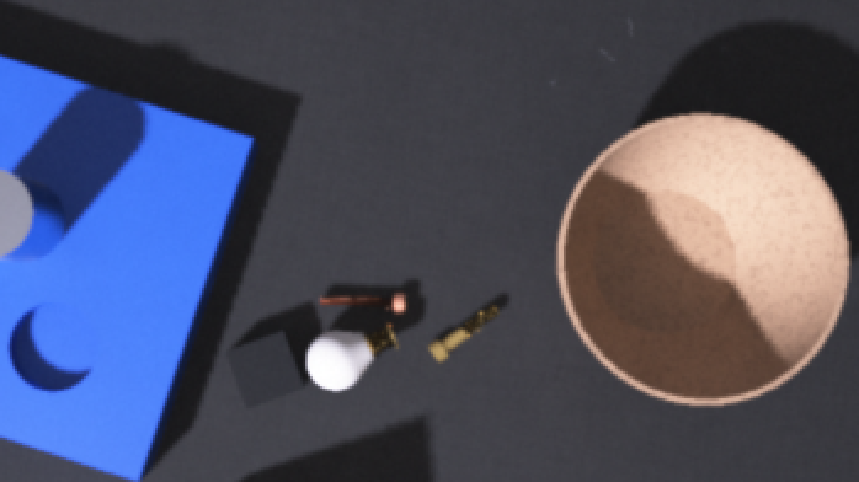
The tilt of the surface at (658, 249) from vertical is 90°.
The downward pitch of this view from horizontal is 85°.
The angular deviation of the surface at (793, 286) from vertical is 25°.
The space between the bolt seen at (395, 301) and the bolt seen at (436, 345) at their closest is 1.8 cm.
